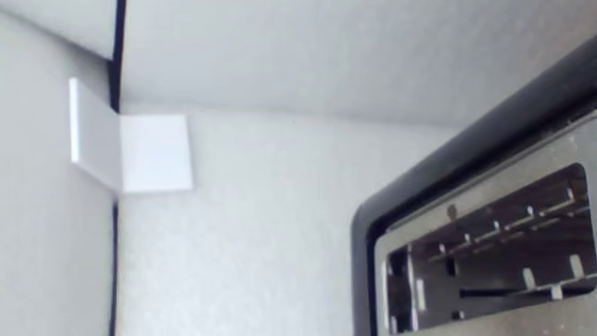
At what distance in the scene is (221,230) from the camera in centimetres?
49.8

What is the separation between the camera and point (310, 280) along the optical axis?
0.50 meters

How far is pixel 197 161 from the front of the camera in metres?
0.52

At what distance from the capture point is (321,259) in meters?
0.51

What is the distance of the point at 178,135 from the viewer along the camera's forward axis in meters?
0.52

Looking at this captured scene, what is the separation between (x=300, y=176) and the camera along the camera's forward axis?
1.767 feet

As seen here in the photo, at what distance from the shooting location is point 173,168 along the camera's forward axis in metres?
0.51

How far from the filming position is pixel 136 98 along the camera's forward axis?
0.53 m
